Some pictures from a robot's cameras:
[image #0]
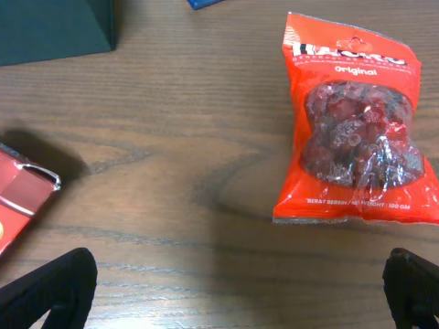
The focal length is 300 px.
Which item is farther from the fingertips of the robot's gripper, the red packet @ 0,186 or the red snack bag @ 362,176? the red packet
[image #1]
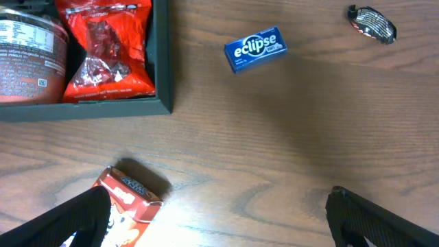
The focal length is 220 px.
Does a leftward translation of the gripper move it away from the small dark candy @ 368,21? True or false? true
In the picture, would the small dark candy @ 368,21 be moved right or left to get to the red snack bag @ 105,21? left
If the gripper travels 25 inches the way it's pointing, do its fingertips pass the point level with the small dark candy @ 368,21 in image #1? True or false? true
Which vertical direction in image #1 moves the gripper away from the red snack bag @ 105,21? down
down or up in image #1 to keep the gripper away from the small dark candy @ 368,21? down
